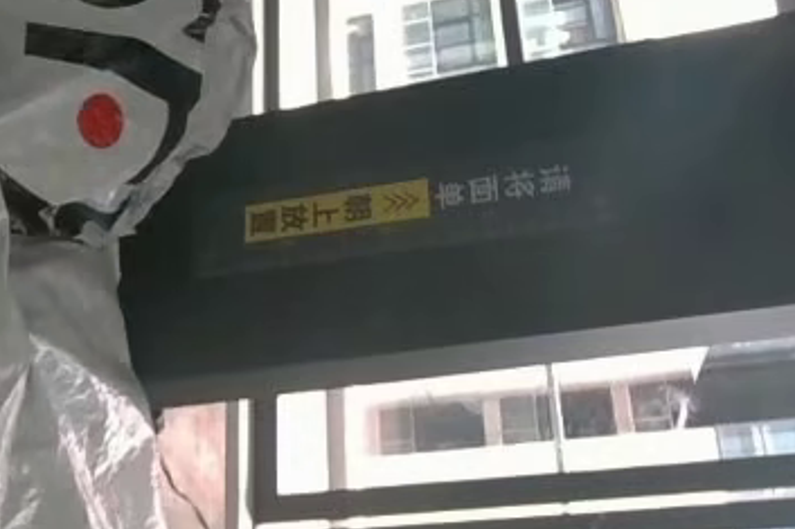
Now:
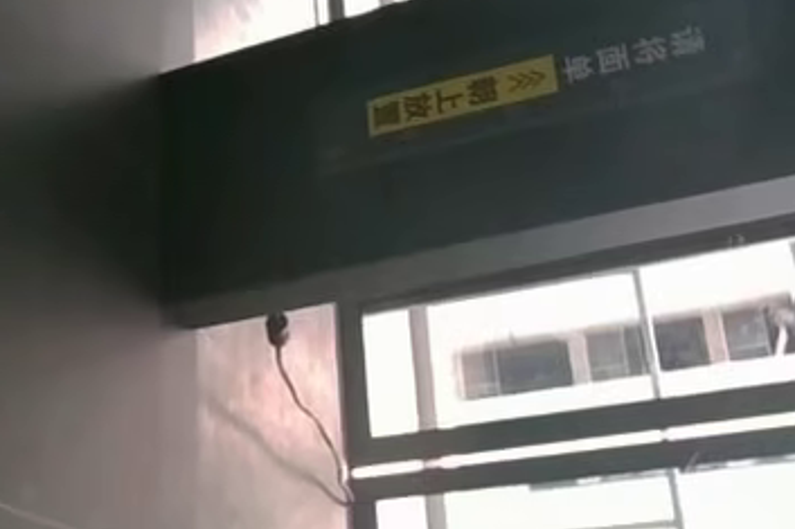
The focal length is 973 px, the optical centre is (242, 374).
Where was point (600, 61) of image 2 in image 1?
[471, 191]
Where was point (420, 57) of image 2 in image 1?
[304, 165]
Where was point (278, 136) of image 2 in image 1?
[159, 233]
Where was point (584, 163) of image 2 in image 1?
[452, 290]
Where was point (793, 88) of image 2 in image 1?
[652, 236]
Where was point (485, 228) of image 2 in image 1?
[353, 347]
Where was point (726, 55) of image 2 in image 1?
[592, 196]
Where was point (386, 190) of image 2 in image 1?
[260, 298]
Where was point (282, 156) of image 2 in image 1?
[162, 254]
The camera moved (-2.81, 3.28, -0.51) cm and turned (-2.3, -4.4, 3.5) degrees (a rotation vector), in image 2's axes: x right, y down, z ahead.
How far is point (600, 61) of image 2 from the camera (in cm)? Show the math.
Same point in image 1: (471, 191)
Lens distortion: small
With the camera's turn undone = (471, 191) rotated by (2.3, 4.4, -3.5) degrees = (541, 129)
Disparity in y = 129 - 61 = 68 px
Pixels from centre = 129 - 374 = -245 px
Depth = (focal length * move down - pixels from centre * move ahead) / disparity = (973 * 3.28 - (-245) * (-0.51)) / 68 = (3191.44 - 124.95) / 68 = 3066.49 / 68 = 45.1 cm
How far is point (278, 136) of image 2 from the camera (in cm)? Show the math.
Same point in image 1: (159, 233)
Lens distortion: small
With the camera's turn undone = (159, 233) rotated by (2.3, 4.4, -3.5) degrees = (224, 197)
Disparity in y = 197 - 136 = 61 px
Pixels from centre = 197 - 374 = -177 px
Depth = (focal length * move down - pixels from centre * move ahead) / disparity = (973 * 3.28 - (-177) * (-0.51)) / 61 = (3191.44 - 90.27) / 61 = 3101.17 / 61 = 50.8 cm
